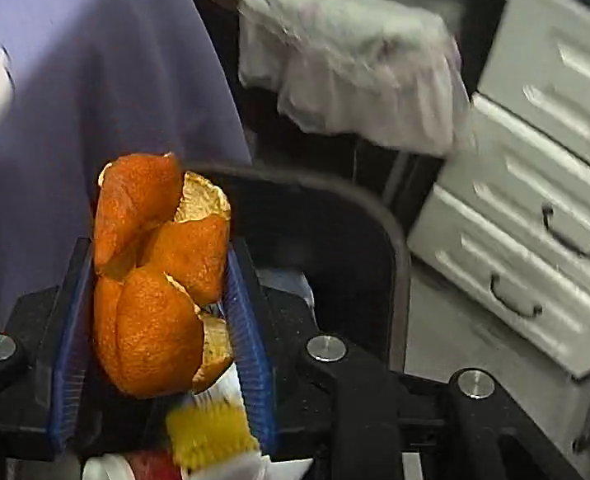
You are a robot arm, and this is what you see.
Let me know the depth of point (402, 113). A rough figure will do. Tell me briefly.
The depth at point (402, 113) is 66 centimetres.

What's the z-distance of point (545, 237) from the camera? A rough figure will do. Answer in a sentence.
In this image, the depth of point (545, 237) is roughly 67 centimetres.

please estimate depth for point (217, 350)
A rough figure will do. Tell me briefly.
Looking through the camera, point (217, 350) is about 11 centimetres away.

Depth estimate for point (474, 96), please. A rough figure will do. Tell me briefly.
The distance from the camera to point (474, 96) is 61 centimetres.

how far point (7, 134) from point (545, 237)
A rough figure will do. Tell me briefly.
Between point (7, 134) and point (545, 237), the distance is 69 centimetres.

